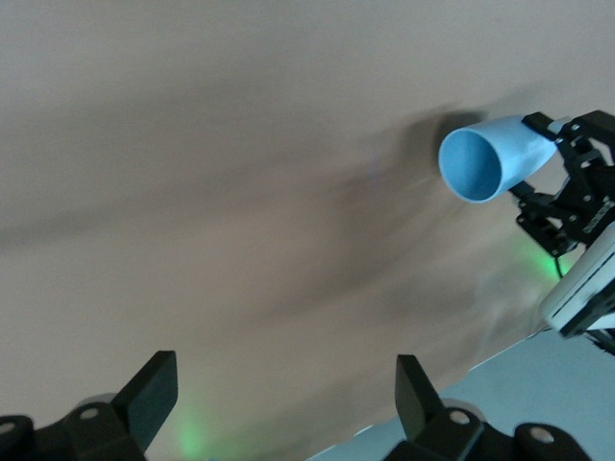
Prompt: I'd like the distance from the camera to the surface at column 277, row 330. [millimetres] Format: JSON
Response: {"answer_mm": 476}

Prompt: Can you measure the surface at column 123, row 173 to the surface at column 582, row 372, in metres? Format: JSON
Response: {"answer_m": 1.045}

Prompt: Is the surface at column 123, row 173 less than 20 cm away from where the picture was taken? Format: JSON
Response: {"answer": false}

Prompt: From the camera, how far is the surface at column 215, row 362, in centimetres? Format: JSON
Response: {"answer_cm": 45.5}

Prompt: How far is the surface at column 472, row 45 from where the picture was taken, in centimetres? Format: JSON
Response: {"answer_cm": 36.5}

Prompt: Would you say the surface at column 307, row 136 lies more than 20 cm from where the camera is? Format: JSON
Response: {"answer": true}

